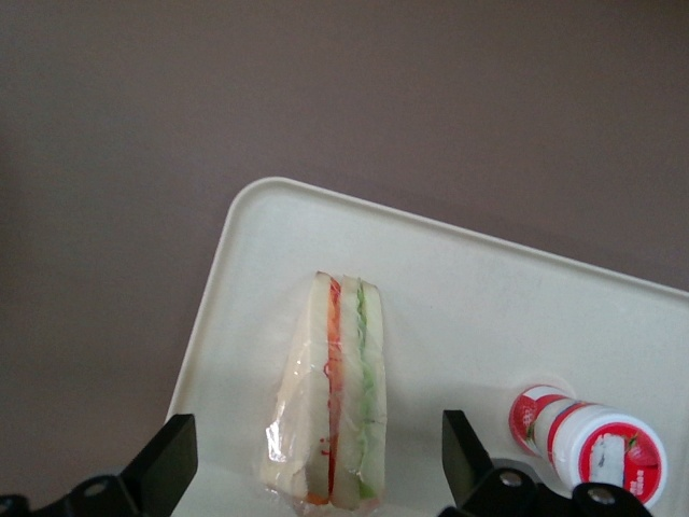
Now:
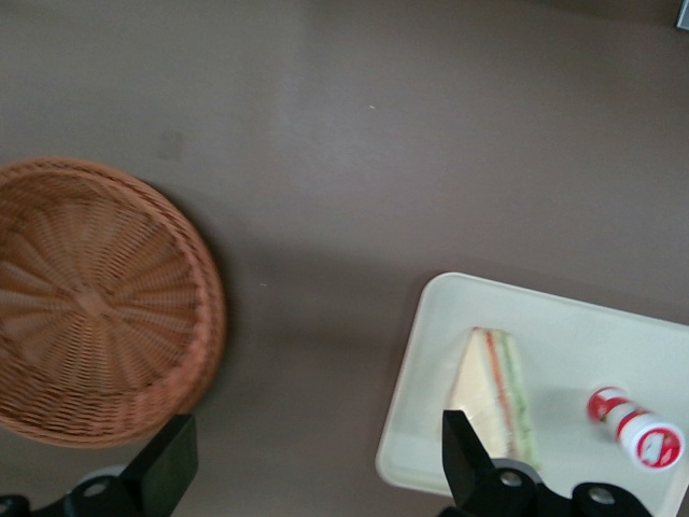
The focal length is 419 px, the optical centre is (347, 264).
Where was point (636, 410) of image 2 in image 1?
[576, 404]
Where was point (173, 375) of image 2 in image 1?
out of view
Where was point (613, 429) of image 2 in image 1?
[543, 444]
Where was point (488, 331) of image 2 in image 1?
[336, 278]
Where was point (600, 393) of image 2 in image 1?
[526, 394]
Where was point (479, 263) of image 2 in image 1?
[327, 174]
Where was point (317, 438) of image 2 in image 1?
[43, 467]
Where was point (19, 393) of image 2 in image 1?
out of view
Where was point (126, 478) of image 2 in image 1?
on the gripper
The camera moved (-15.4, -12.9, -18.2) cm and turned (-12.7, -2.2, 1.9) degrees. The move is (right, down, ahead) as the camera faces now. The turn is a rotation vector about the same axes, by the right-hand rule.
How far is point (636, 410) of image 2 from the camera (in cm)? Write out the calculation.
Same point in image 1: (576, 404)
Lens distortion: small
With the camera's turn undone = (576, 404) rotated by (12.7, 2.2, -1.9) degrees = (589, 301)
Shift in y = 301 - 410 = -109 px
Pixels from centre = 301 - 264 = 37 px
Depth = (focal length * move down - pixels from centre * move ahead) / shift = (419 * (-12.9) - 37 * (-18.2)) / (-109) = (-5405.1 - (-673.4)) / (-109) = -4731.7 / (-109) = 43.4 cm
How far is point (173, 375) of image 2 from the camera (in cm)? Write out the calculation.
Same point in image 1: out of view, so can't triangulate
Depth ≈ 45.4 cm
